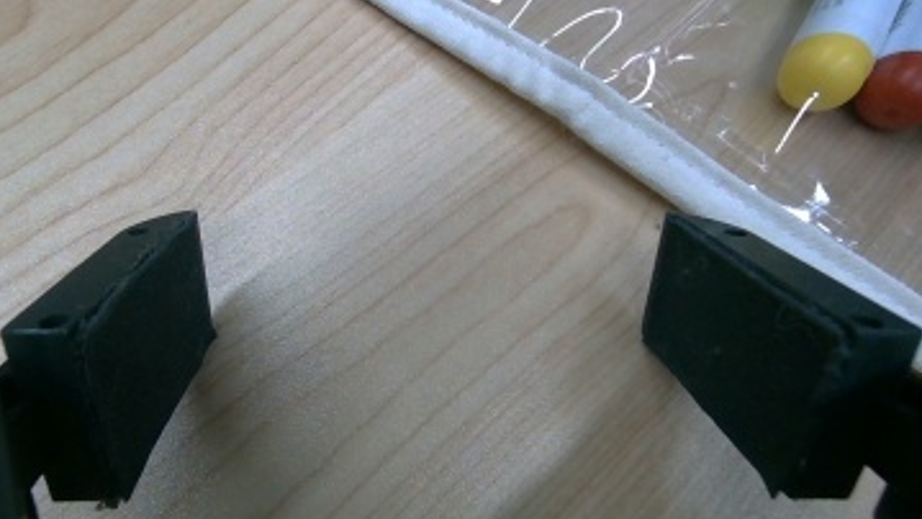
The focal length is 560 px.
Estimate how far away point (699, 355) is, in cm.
8.2
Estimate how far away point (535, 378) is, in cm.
9.8
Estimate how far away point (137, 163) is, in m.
0.115
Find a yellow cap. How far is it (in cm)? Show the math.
Pixel: (828, 65)
Edges: (826, 34), (826, 109)
Apparent size = 109 − 34 = 75 px
Real size ≈ 1.5 cm
Distance from the camera = focal length × real size ÷ apparent size = 560 × 1.5 ÷ 75 = 11.2 cm
